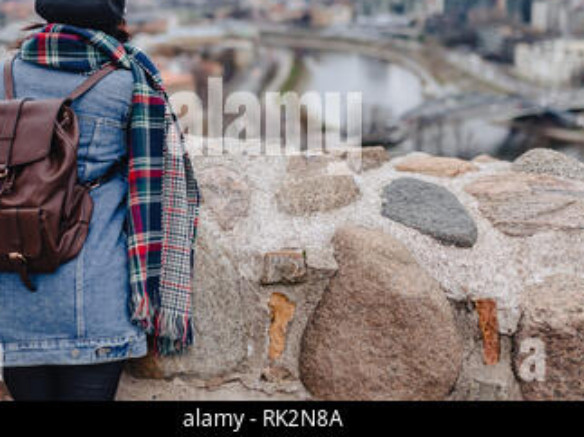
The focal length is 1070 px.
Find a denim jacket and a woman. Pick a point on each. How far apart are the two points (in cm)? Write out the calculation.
Denim jacket: pixel (102, 262), depth ≈ 241.8 cm
Woman: pixel (123, 215), depth ≈ 251.3 cm
Offset in the image plane ≈ 10.7 cm
Depth offset = 251.3 - 241.8 = 9.5 cm
Distance = √(offset in the image plane² + depth offset²) = √(10.7² + 9.5²) = 14.3 cm
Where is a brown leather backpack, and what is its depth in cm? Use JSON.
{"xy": [20, 185], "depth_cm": 233.5}
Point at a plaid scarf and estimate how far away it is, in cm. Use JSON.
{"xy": [145, 183], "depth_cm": 250.8}
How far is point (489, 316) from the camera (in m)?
2.734
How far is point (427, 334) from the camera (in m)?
2.690
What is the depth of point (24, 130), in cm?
236.8
